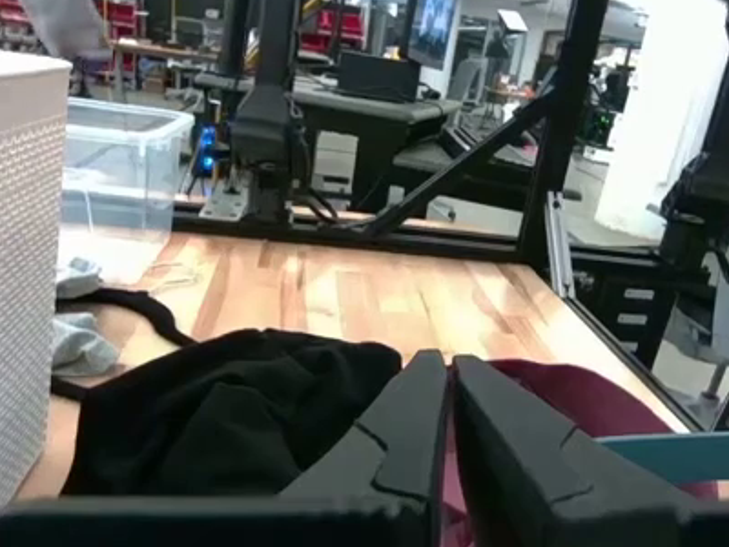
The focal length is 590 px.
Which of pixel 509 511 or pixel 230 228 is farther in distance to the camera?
pixel 230 228

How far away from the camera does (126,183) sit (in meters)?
0.61

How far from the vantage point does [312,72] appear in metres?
2.08

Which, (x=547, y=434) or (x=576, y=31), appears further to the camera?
(x=576, y=31)

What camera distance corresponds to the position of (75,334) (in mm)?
493

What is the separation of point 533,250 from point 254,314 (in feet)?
2.01

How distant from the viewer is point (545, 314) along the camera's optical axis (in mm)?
825

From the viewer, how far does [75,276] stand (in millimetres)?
602

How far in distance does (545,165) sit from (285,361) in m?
0.77

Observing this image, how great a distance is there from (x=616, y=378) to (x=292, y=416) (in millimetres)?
444

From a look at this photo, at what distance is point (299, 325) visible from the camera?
2.072ft

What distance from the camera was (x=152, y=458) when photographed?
12.35 inches

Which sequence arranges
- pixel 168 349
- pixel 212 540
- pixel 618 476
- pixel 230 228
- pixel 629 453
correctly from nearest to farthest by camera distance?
pixel 212 540, pixel 618 476, pixel 629 453, pixel 168 349, pixel 230 228

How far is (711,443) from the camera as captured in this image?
249mm

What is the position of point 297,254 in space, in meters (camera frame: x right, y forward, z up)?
(-0.097, 0.882, 0.028)

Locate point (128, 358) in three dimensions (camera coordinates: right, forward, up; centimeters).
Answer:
(-19.9, 50.9, -7.2)

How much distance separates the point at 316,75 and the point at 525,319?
1521 millimetres

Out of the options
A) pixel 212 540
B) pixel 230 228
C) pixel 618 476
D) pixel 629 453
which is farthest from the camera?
pixel 230 228

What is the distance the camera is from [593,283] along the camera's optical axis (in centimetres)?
115.2

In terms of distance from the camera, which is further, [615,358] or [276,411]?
[615,358]

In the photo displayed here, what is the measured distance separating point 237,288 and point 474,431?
2.074 ft

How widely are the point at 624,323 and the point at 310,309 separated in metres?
0.80

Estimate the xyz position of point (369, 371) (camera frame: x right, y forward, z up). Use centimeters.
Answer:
(0.4, 41.2, -6.8)
